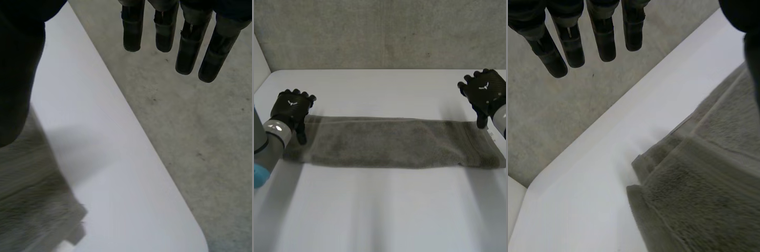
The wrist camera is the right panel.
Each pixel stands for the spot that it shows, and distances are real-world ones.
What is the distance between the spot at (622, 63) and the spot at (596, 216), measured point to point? Approx. 44.9 centimetres.
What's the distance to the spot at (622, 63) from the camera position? Approx. 59.8 centimetres.
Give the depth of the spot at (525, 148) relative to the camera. Approx. 57.7 centimetres.
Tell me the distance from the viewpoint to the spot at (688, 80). Approx. 38.7 centimetres.
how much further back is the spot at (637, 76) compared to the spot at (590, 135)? Approx. 8.9 centimetres.
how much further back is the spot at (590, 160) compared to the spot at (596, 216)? Approx. 14.9 centimetres.
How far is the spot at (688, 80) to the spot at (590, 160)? Approx. 24.7 centimetres.
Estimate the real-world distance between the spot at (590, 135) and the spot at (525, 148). Approx. 19.9 centimetres.
